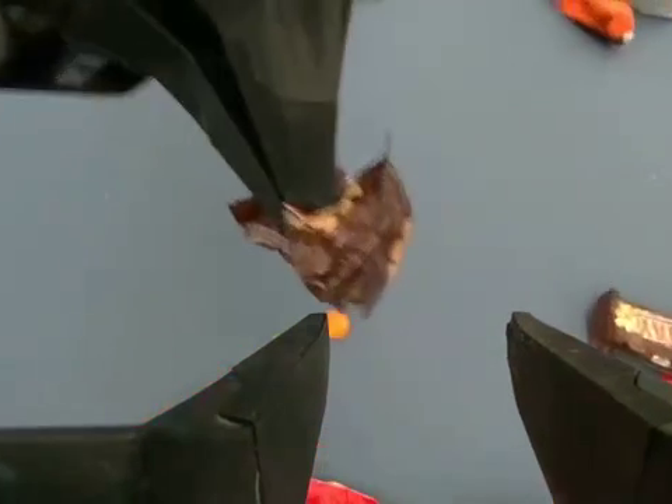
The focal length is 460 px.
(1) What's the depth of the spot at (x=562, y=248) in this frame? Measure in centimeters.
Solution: 28.4 cm.
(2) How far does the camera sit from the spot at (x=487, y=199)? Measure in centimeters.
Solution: 29.3 cm.
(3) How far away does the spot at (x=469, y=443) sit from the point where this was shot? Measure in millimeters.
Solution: 235 mm.
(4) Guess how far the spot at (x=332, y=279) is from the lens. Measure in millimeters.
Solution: 113 mm.
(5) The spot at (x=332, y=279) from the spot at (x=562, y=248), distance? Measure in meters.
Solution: 0.227 m.
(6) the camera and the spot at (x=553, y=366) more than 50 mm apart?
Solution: Yes.
